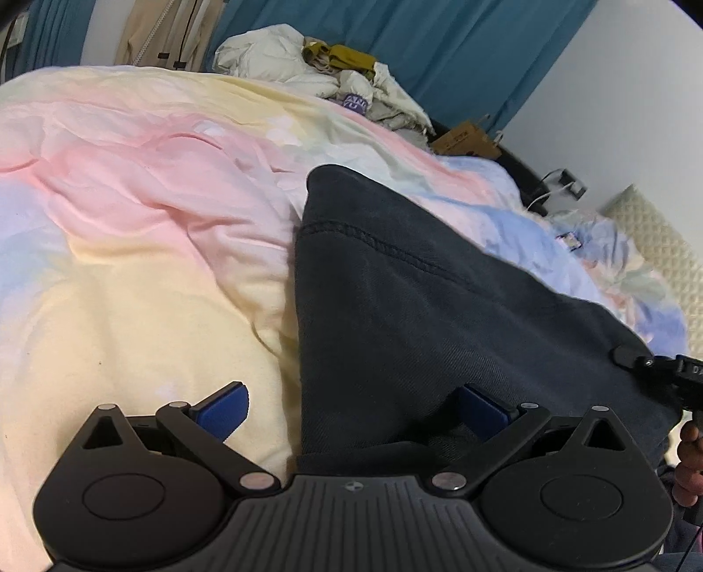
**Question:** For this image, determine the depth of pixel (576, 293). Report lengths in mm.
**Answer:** About 475 mm

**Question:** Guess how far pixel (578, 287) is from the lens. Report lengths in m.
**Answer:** About 0.483 m

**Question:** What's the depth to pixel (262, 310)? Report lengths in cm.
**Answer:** About 18.6 cm

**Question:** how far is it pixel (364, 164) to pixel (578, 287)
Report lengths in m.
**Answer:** About 0.422 m

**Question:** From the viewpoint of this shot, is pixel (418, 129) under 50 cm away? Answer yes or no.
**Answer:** No

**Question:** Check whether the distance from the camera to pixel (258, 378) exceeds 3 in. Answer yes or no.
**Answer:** Yes

